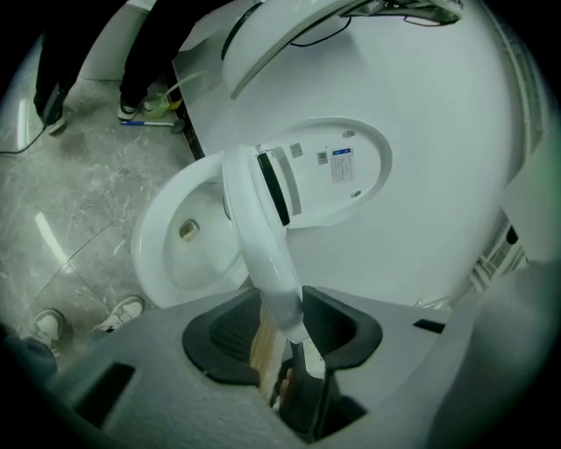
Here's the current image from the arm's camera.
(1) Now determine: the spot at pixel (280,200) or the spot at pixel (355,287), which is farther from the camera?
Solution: the spot at pixel (355,287)
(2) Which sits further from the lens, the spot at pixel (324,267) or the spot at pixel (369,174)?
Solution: the spot at pixel (324,267)
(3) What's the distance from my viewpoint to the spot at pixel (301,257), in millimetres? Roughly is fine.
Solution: 899 millimetres
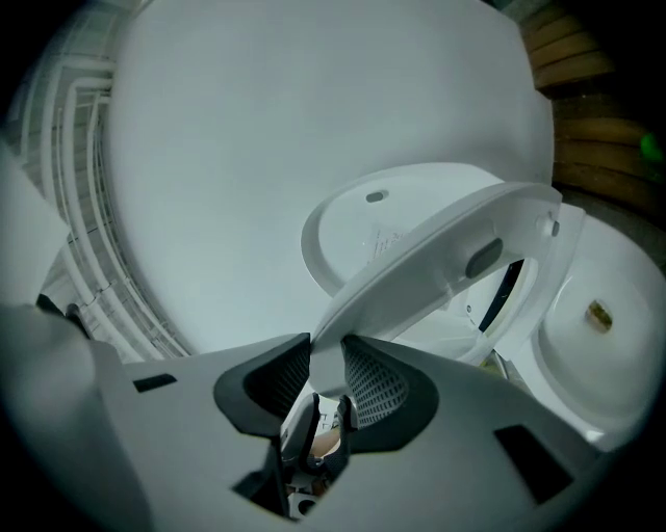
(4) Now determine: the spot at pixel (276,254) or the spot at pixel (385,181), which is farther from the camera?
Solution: the spot at pixel (276,254)
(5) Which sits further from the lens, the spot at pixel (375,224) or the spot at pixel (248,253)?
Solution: the spot at pixel (248,253)
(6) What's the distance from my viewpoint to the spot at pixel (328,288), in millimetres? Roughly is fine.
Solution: 482 millimetres
